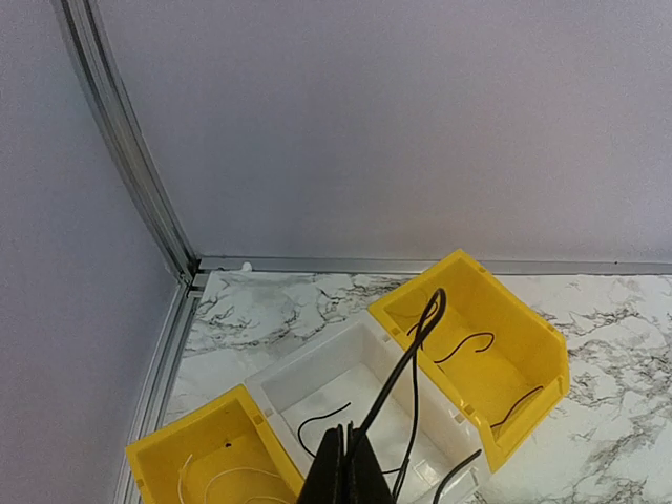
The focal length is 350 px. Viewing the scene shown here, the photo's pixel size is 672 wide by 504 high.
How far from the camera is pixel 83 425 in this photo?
0.877 feet

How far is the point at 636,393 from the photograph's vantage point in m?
0.290

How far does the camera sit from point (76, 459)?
24.4 centimetres

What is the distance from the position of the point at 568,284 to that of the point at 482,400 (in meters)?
0.210

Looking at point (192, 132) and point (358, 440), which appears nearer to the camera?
point (358, 440)

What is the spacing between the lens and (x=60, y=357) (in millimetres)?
254

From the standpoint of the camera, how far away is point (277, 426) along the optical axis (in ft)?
0.785

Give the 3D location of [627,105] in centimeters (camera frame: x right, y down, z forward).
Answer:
(29.3, -15.8, 25.9)

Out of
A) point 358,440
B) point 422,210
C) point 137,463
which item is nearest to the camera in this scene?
point 358,440

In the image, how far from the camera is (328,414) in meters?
0.317

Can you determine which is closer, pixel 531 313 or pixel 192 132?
pixel 531 313

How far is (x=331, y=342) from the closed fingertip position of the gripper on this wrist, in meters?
0.199

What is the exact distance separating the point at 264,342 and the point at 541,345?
284 mm

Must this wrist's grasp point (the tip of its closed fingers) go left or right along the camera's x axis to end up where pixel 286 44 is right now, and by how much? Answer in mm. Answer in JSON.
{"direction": "left", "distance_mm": 50}

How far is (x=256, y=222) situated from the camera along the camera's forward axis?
429 millimetres

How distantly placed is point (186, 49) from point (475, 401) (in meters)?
0.436

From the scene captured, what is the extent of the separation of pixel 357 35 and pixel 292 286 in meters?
0.286

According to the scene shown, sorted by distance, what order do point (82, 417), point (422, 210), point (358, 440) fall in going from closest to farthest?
point (358, 440) < point (82, 417) < point (422, 210)

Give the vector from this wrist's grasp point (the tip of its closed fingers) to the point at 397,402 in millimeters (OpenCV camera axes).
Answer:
(51, 84, 225)

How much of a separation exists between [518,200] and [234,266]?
1.217ft

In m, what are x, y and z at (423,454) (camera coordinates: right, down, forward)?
(0.074, 0.177, 0.283)

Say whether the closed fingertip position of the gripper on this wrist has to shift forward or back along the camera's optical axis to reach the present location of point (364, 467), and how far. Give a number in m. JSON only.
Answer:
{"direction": "back", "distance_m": 0.023}

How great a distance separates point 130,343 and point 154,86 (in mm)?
293

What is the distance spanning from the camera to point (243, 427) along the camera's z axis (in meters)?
0.291

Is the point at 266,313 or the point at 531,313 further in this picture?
the point at 266,313

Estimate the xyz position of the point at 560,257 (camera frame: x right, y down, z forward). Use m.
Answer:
(0.303, -0.002, 0.431)

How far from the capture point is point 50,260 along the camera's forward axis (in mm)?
251
